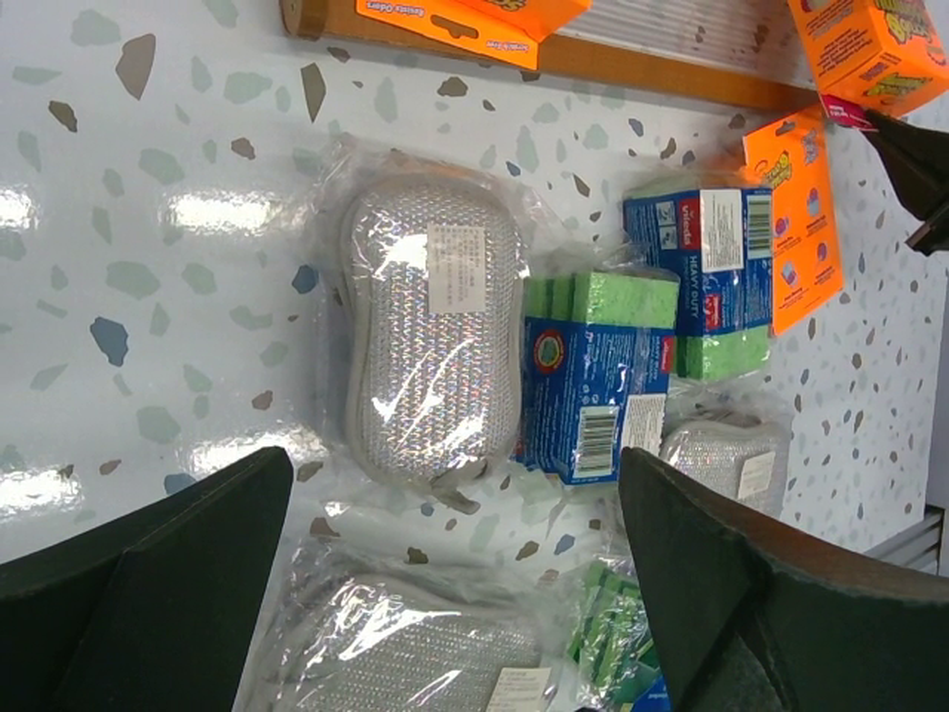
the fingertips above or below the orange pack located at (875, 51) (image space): below
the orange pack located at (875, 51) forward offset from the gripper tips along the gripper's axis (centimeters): 29.7
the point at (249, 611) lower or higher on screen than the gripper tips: lower
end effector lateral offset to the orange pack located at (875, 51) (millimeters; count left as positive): -253
